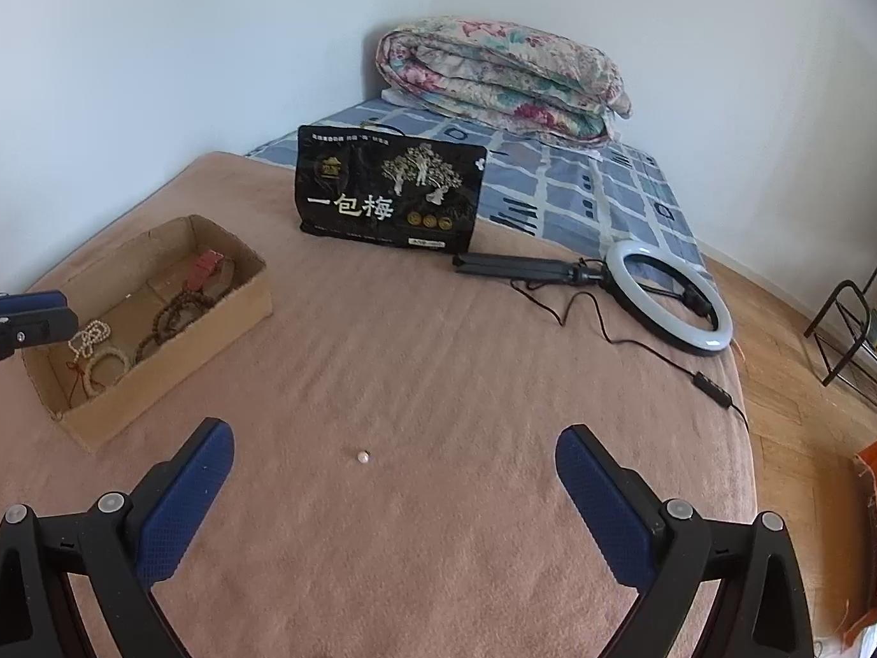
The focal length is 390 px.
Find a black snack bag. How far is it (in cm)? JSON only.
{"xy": [364, 185], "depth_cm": 48.0}
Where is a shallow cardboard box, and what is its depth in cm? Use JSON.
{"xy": [131, 283], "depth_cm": 39.8}
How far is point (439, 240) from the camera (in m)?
0.504
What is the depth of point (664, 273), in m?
0.558
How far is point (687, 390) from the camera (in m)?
0.379
